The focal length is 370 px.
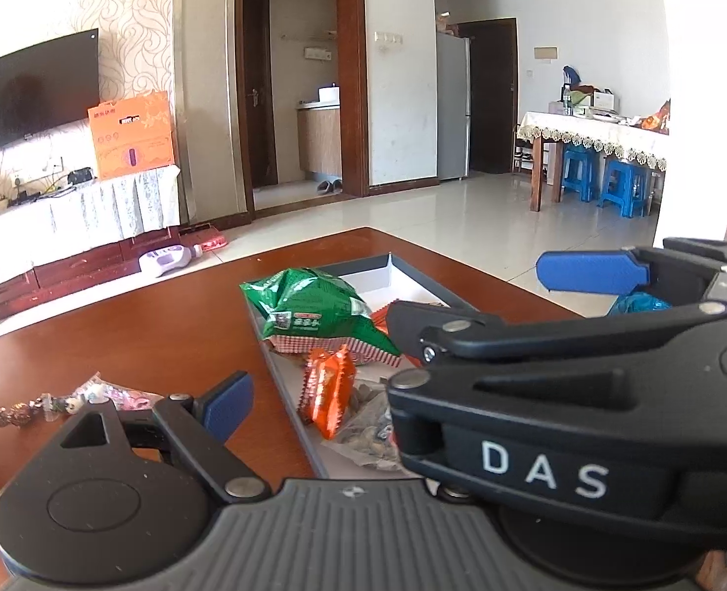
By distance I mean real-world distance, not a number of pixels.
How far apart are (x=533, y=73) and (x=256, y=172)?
3.550 metres

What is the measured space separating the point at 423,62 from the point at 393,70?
38.1 centimetres

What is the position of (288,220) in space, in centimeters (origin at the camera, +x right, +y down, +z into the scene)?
(-50.4, -50.2, 240.6)

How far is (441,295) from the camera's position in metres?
0.354

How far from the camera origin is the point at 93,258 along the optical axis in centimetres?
150.1

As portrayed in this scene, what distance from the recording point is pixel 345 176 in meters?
3.040

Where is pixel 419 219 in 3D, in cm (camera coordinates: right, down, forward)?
(37.1, -50.3, 238.3)

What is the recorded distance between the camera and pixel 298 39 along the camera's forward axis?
319.6cm

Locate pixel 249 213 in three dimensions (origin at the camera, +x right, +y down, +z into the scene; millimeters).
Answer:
(-768, -558, 2381)

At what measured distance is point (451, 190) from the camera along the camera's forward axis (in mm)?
3194

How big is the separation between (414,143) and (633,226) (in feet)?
6.755

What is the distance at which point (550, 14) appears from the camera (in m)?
3.010

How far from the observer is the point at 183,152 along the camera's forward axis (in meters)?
1.946

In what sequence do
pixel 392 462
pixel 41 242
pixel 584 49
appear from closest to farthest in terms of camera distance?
pixel 392 462
pixel 41 242
pixel 584 49

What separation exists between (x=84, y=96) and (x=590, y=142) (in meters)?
3.174

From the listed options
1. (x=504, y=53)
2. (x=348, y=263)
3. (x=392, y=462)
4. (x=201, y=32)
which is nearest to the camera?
(x=392, y=462)

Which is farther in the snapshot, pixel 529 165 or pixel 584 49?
pixel 529 165

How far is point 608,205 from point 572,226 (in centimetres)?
120.3

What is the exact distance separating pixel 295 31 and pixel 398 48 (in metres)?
1.364

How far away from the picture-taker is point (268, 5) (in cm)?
282.7

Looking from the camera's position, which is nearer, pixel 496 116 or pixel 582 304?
pixel 582 304

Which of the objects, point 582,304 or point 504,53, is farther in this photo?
point 504,53

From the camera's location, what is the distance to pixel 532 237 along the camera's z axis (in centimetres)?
205.7
